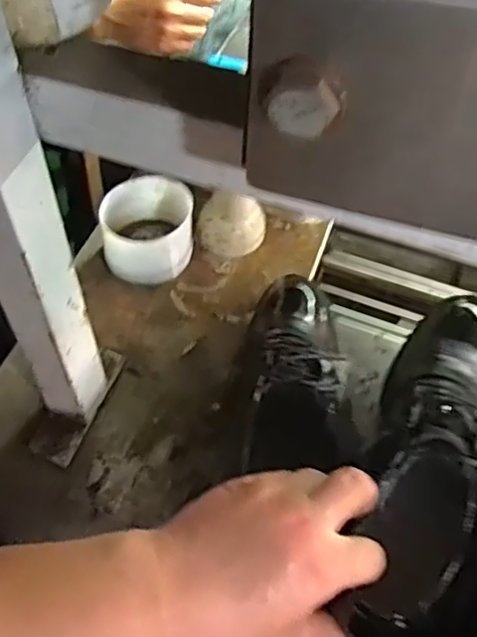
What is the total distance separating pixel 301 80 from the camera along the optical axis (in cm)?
19.2

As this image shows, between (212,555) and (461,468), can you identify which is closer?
(212,555)

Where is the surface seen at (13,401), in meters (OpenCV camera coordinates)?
(-0.196, 0.072, 0.529)

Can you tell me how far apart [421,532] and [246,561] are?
115 millimetres

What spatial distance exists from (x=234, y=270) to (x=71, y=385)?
9.04 inches

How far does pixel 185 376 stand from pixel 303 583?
23.9 centimetres

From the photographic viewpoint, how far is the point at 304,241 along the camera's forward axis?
2.164ft

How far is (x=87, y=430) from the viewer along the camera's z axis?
20.74 inches

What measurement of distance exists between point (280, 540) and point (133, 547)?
81 millimetres

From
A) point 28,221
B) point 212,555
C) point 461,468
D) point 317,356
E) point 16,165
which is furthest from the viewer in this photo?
point 317,356

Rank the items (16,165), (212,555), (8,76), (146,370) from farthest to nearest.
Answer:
(146,370) > (212,555) > (16,165) > (8,76)

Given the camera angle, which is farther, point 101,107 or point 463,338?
point 463,338

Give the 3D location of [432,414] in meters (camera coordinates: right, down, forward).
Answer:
(0.119, 0.058, 0.423)

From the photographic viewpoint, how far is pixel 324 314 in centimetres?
58.8

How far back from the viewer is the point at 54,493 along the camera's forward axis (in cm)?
49.7

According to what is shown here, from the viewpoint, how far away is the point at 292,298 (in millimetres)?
583

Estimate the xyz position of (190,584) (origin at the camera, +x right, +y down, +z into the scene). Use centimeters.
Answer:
(-2.8, 13.8, 34.8)

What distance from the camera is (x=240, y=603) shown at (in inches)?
13.84

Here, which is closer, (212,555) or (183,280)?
(212,555)

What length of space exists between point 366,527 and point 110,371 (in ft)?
0.82

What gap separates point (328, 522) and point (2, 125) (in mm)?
274

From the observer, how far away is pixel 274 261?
2.105ft

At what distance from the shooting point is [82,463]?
513 millimetres
